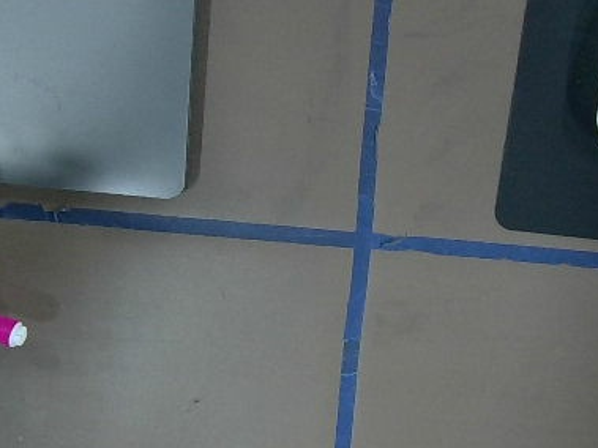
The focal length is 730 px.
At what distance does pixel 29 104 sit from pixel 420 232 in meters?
0.238

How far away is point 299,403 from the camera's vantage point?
0.455 metres

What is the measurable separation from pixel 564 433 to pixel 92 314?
0.996 feet

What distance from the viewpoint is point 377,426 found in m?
0.454

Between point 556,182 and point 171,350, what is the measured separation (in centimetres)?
25.4

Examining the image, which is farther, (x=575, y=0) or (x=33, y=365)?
(x=33, y=365)

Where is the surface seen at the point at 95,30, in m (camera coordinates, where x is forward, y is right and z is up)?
(0.428, -0.114, 0.108)

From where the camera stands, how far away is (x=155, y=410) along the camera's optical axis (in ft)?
1.512

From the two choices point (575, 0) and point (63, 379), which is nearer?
point (575, 0)

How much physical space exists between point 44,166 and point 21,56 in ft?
0.205

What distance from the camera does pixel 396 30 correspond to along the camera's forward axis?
424 mm

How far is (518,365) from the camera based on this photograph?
0.444 meters

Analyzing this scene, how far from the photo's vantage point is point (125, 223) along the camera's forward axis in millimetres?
447

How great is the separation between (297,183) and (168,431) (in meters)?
0.177

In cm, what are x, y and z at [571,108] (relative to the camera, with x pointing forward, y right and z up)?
(42.2, 15.8, 6.7)

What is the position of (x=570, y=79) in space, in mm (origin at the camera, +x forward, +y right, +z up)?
(421, 156, 83)

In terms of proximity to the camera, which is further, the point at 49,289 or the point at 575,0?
the point at 49,289

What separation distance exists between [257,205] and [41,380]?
0.575 ft

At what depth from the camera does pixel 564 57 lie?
41.9 centimetres

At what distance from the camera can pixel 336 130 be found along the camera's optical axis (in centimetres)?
43.2

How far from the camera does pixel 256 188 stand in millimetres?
439
